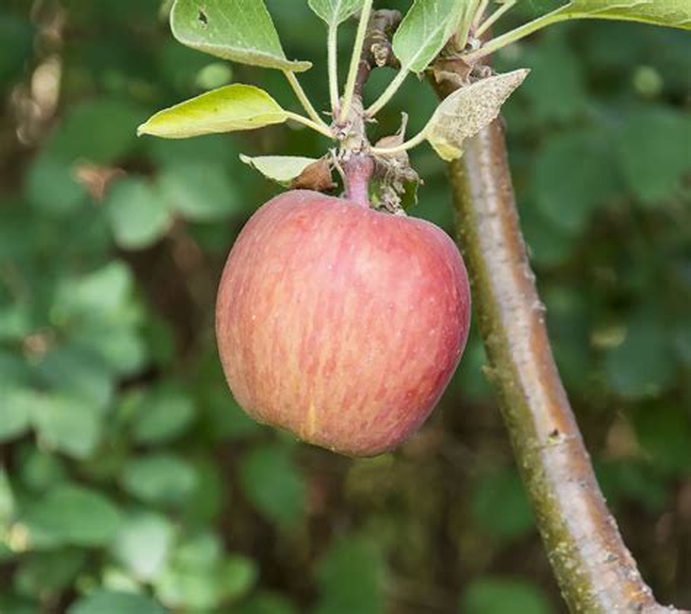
> Tell me how far into the scene the apple stem located at column 359, row 178 sits, measured from the camera. Roughly is fine.
0.57 meters
> How far from the camera would you say the twig located at column 540, row 393 is? Roughly is fine.
0.64 meters
> What depth would a depth sensor at the camera report for the spot at pixel column 588, row 3? Roughly is fine.
0.58 meters
> Need depth of the spot at pixel column 486, row 142 from the camera. Roughly is fine.
0.66 meters
> Estimate depth: the red apple located at column 341, row 320. Roughly is fine.
0.54 meters
> Find the depth of the leaf located at column 216, row 114. Roughly is fine.
0.54 meters
> what depth is the spot at pixel column 414, row 343 at
Roughly is fine.
0.55 meters
